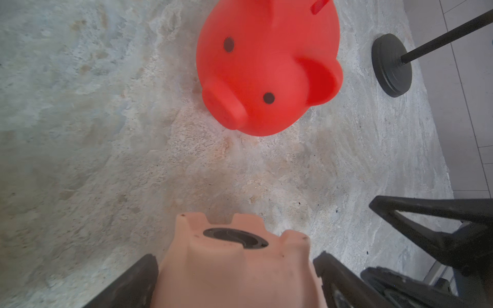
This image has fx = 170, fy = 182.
The alignment correction needed for the black stand at column 391, row 60 in the gripper's own frame is twenty-nine centimetres to the right and ten centimetres up.
For the fingertips to be even with the black stand at column 391, row 60, the arm must advance thirty-one centimetres.
